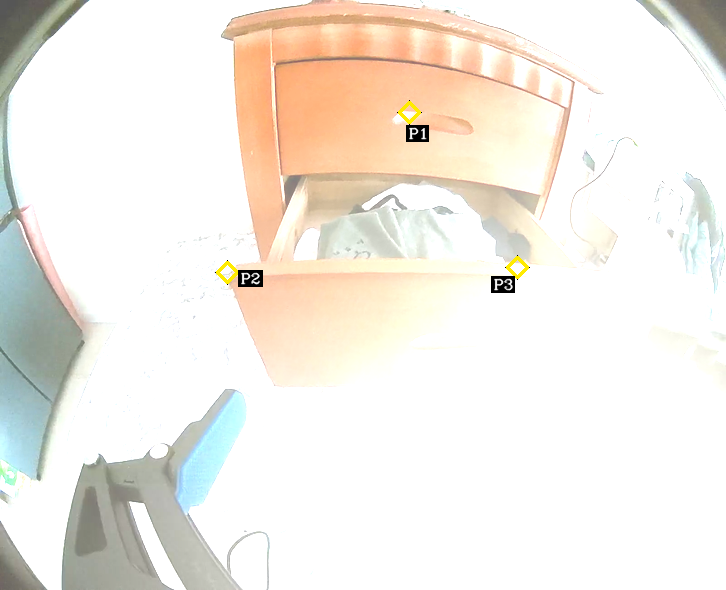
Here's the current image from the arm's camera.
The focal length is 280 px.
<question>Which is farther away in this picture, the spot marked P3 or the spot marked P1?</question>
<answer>spot marked P1</answer>
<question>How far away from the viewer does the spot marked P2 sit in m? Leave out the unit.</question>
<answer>0.608</answer>
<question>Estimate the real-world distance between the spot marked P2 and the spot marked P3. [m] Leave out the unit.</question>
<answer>0.612</answer>
